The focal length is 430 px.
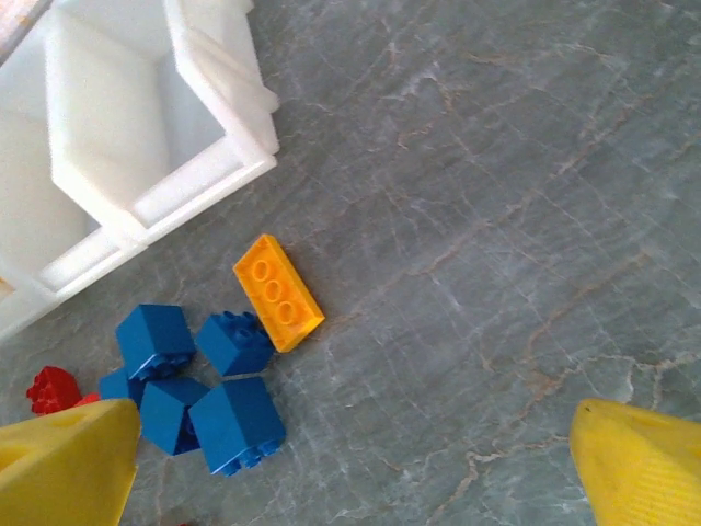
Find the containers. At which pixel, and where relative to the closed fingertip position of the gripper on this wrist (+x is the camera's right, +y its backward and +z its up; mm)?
(122, 144), offset (-164, -205, 116)

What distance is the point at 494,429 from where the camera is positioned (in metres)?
0.19

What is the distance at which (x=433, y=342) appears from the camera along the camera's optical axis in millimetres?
208

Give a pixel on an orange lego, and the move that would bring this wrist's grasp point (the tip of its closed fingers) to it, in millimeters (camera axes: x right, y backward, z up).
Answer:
(279,292), offset (-43, -151, 17)

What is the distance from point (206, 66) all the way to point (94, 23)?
0.537 feet

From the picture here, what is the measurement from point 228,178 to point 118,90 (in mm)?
144

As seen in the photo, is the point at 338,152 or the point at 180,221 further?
the point at 180,221

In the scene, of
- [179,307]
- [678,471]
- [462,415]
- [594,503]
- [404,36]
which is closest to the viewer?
[678,471]

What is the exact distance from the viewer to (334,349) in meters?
0.24

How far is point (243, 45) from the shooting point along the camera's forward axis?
0.29 metres

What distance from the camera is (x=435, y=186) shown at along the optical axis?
0.22 metres

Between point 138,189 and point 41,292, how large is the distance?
0.13m

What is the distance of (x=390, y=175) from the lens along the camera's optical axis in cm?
23.3

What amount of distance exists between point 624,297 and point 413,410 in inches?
4.16

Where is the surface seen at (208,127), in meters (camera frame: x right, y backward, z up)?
(-0.108, -0.314, 0.097)

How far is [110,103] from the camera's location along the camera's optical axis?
11.94 inches

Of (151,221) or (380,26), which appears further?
(151,221)

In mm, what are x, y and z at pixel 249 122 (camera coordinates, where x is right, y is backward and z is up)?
(-62, -248, 80)

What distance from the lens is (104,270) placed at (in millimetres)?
312
